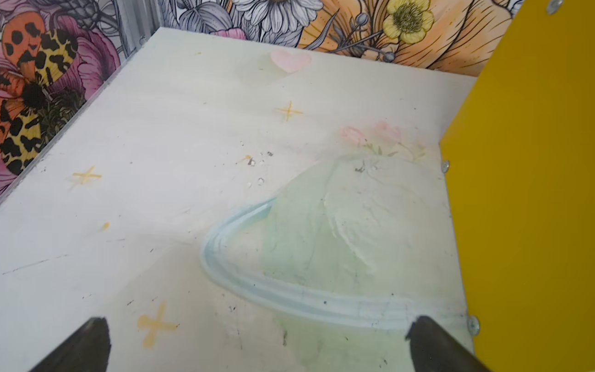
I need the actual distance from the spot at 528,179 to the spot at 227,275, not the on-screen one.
18.6 cm.
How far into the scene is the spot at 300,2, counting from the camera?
39.0 cm.
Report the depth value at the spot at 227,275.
21.1 cm.
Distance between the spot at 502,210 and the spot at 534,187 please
2.6 cm.
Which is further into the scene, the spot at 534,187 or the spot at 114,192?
The spot at 114,192.
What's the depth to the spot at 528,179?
18.6 cm.
